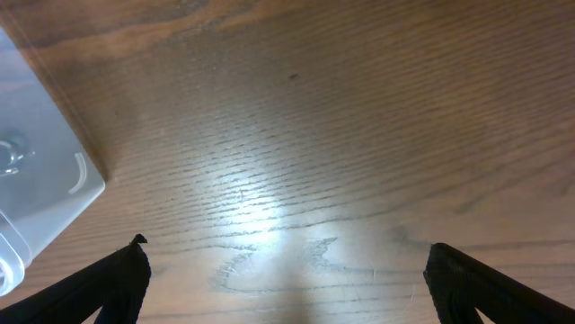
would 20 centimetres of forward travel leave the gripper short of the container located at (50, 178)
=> No
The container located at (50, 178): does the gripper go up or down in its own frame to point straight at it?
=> Down
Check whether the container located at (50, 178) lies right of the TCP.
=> No
